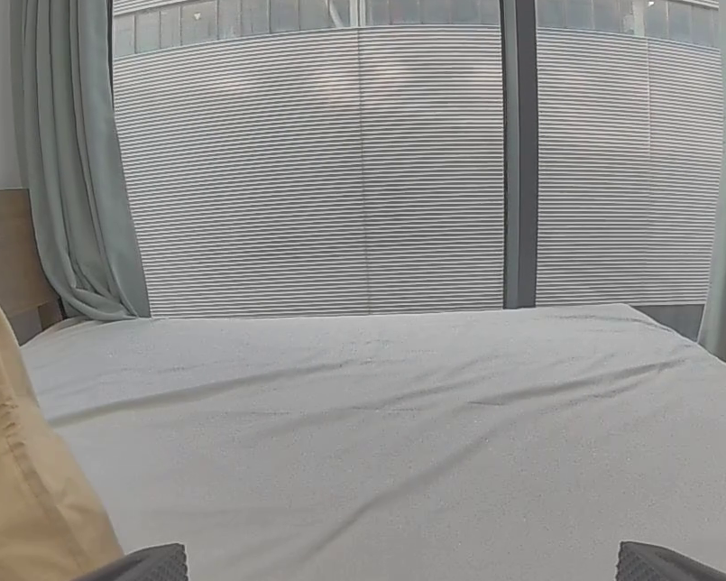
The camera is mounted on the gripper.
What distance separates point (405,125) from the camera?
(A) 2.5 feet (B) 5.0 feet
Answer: (B)
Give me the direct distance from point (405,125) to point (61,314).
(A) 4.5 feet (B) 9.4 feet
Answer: (A)
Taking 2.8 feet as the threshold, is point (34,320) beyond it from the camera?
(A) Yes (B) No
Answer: (A)
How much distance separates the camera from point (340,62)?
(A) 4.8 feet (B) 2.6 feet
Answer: (A)
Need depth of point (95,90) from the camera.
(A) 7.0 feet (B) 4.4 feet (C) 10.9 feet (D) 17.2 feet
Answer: (B)
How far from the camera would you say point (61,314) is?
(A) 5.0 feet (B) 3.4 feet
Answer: (A)
